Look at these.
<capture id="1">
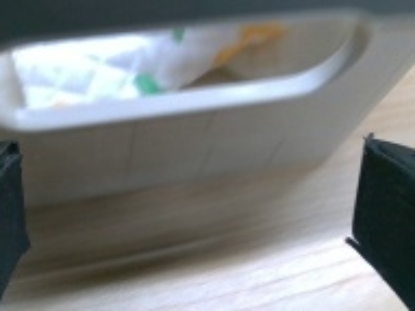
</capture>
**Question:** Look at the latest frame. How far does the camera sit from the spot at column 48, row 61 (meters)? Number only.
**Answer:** 0.147

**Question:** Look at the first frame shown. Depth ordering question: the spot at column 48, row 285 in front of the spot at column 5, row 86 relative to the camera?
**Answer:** yes

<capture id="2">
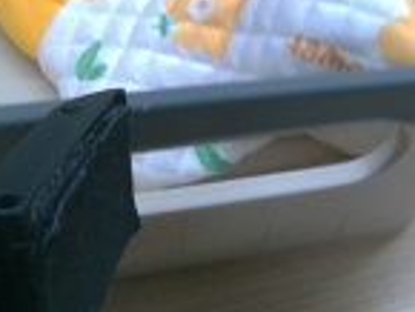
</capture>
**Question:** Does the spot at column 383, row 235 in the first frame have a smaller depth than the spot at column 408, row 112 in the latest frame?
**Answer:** yes

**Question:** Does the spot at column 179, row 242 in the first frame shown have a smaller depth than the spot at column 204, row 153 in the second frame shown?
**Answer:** yes

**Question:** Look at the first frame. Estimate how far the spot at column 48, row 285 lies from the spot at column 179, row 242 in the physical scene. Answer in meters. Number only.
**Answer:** 0.042

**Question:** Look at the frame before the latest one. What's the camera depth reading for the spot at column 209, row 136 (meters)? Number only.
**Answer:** 0.130

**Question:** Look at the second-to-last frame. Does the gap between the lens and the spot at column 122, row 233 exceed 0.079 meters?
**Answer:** yes

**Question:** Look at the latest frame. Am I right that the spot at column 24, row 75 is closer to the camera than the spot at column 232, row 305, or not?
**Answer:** no

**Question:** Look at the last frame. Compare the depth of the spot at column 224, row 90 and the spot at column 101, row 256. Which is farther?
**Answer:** spot at column 224, row 90

